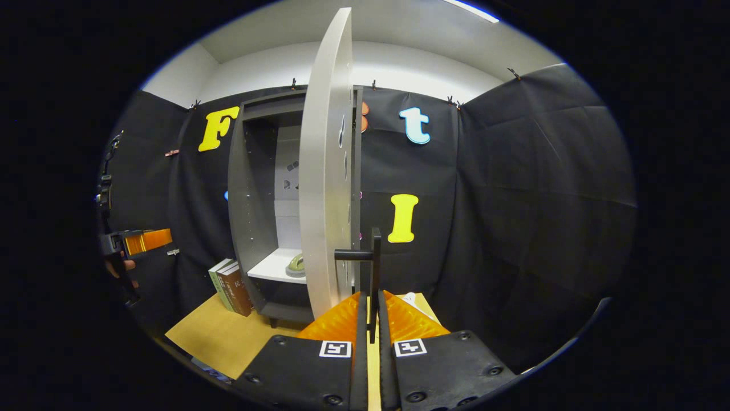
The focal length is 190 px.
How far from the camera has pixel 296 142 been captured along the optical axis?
55.9cm

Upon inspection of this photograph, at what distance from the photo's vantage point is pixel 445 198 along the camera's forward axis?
0.99 m

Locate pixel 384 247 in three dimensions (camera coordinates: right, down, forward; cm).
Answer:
(10.1, 23.3, 97.4)

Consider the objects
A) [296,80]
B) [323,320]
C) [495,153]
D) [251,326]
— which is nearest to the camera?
[323,320]

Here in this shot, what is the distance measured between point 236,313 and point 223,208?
0.56 metres

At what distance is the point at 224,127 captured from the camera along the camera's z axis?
24.56 inches

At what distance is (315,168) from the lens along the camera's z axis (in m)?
0.10

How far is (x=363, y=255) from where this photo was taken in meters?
0.13

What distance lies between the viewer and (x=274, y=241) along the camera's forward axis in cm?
59.8

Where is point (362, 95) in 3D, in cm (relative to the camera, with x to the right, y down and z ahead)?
(-0.8, -33.0, 38.0)

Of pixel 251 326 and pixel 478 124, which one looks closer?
pixel 251 326

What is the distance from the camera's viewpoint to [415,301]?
753 mm

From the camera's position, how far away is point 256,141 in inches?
17.52

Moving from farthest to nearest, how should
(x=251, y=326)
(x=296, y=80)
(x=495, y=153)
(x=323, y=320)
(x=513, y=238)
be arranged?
(x=296, y=80)
(x=495, y=153)
(x=513, y=238)
(x=251, y=326)
(x=323, y=320)

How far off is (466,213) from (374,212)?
20.37 inches

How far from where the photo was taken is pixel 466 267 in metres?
0.87

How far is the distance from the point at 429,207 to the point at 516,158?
569mm

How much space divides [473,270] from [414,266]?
359 millimetres

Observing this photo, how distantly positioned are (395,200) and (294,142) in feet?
1.95

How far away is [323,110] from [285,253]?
613 millimetres

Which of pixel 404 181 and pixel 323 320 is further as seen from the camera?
pixel 404 181

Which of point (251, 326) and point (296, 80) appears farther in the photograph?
point (296, 80)

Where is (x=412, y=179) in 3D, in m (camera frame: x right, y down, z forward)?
(0.251, -0.184, 0.939)
